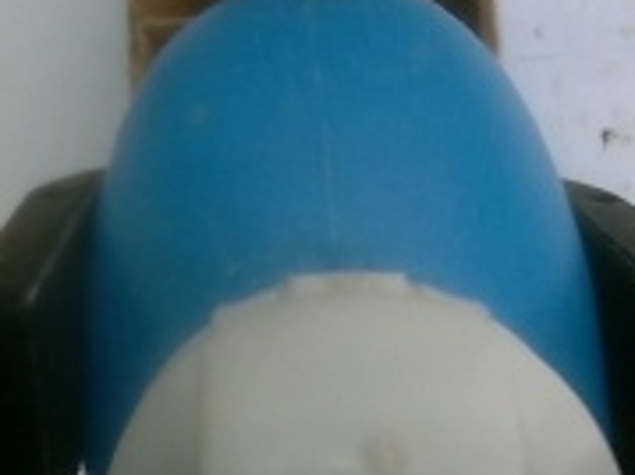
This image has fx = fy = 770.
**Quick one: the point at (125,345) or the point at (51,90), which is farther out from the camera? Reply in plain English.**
From the camera's viewpoint, the farther of the point at (51,90) and the point at (125,345) is the point at (51,90).

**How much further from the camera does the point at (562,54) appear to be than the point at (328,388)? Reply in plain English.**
Depth-wise, the point at (562,54) exceeds the point at (328,388) by 309 millimeters.

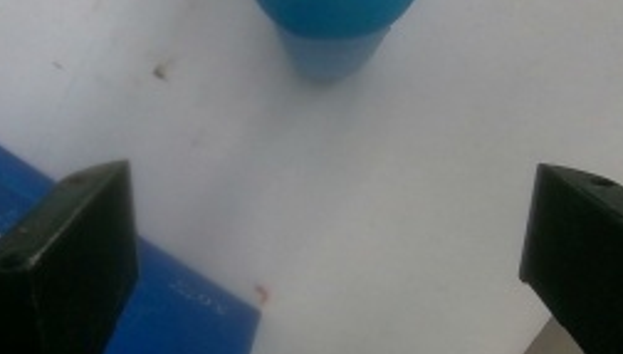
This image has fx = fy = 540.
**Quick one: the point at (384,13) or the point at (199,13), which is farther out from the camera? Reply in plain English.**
From the camera's viewpoint, the farther of the point at (199,13) and the point at (384,13) is the point at (199,13).

